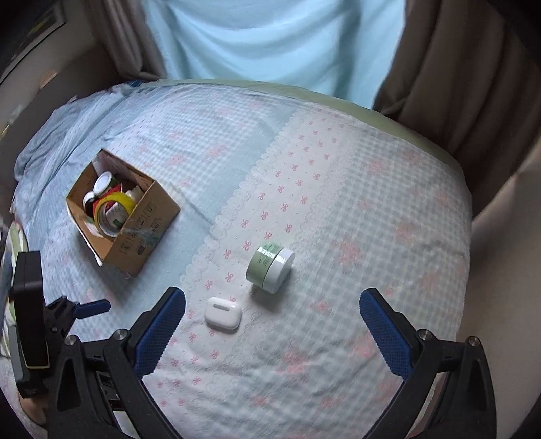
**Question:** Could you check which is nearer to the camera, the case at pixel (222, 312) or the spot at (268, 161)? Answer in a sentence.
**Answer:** In this photo, of the case at pixel (222, 312) and the spot at (268, 161), the one closer to the camera is the case at pixel (222, 312).

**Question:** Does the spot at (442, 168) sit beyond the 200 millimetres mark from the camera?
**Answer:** Yes

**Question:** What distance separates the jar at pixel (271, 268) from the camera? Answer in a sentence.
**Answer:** As far as I can tell, the jar at pixel (271, 268) is 250 millimetres from the camera.

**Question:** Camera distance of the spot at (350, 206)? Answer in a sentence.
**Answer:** Relative to the camera, the spot at (350, 206) sits at a depth of 337 millimetres.

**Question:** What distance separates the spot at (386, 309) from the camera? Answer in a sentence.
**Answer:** The z-distance from the camera to the spot at (386, 309) is 86 millimetres.

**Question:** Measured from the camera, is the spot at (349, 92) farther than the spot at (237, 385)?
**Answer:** Yes

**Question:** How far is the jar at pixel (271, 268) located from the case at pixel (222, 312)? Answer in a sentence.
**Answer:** A string stretched from the jar at pixel (271, 268) to the case at pixel (222, 312) would measure 100 millimetres.

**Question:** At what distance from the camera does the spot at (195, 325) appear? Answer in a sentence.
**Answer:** In camera coordinates, the spot at (195, 325) has a depth of 281 millimetres.

